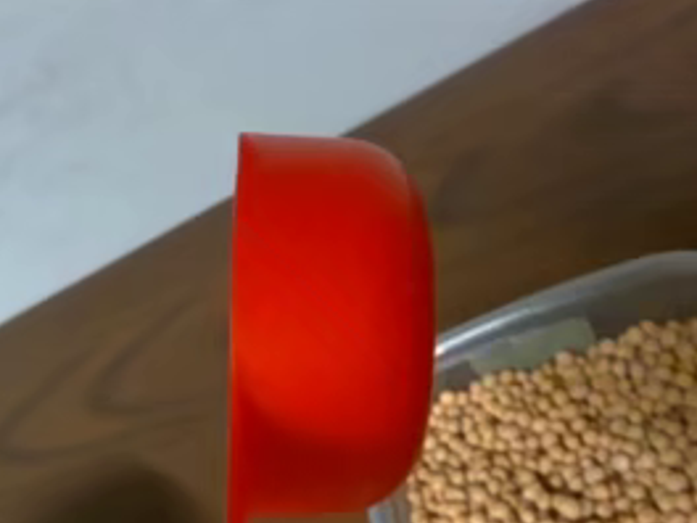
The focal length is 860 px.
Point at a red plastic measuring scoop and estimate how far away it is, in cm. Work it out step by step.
Pixel: (328, 209)
Opposite edges: (328, 512), (334, 137)
Size in the image = √((334 − 328)² + (512 − 137)²) = 375 px
Actual size ≈ 4.6 cm
Distance = focal length × actual size / size in the image = 860 × 4.6 / 375 = 10.5 cm
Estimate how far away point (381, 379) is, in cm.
9.2
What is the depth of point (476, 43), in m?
0.495
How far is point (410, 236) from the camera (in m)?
0.098
